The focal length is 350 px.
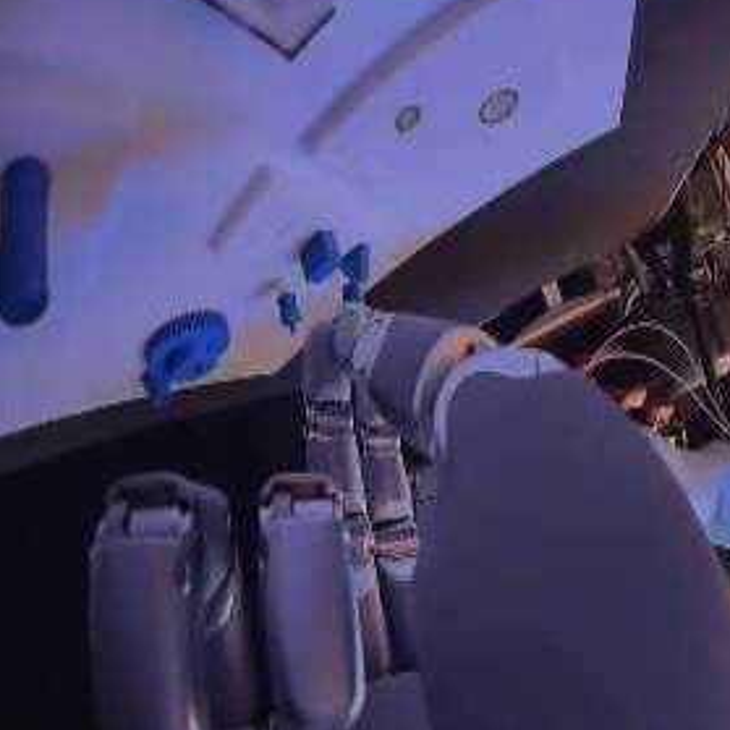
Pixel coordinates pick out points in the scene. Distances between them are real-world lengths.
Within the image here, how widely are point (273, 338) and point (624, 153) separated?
0.347 metres

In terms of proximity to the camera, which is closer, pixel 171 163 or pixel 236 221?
pixel 171 163

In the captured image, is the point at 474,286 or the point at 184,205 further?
the point at 474,286

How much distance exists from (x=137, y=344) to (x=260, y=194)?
0.405 feet

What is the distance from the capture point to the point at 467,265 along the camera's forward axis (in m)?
0.386

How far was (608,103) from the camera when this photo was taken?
0.180 meters

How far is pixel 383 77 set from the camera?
133 millimetres

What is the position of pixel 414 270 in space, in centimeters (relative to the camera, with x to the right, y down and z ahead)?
(4.6, -7.4, 34.1)

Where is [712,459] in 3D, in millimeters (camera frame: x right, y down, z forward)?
(445, 75, 300)

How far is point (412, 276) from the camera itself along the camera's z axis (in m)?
0.351

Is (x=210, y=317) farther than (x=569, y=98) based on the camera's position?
Yes

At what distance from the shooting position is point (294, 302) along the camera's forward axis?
0.252 metres

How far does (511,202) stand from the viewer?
282 millimetres

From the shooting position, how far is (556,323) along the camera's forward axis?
154.2cm

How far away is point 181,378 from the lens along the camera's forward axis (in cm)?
25.2

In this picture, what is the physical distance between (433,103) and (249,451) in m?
0.438

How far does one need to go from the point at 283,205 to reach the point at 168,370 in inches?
5.25
